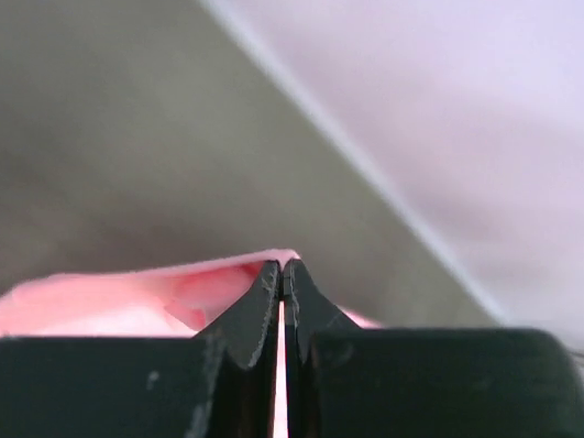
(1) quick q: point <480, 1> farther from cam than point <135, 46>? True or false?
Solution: False.
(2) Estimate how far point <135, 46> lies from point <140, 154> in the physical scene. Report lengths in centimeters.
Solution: ~13.7 cm.
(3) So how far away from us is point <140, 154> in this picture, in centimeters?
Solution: ~53.0 cm.
